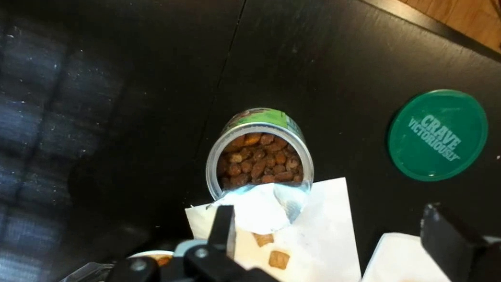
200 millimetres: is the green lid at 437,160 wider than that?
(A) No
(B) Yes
A
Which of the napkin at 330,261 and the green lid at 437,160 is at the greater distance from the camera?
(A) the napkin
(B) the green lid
A
